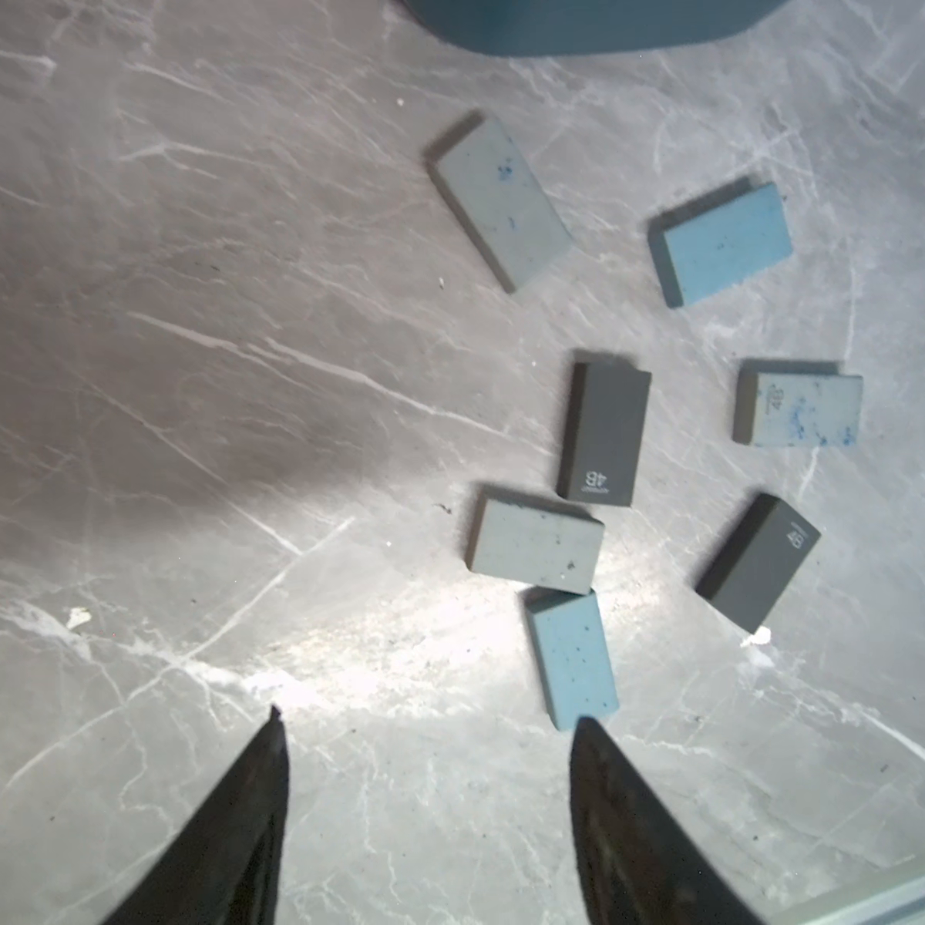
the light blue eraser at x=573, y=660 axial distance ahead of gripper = 0.072 metres
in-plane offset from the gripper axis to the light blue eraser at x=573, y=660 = 0.050 metres right, 0.057 metres down
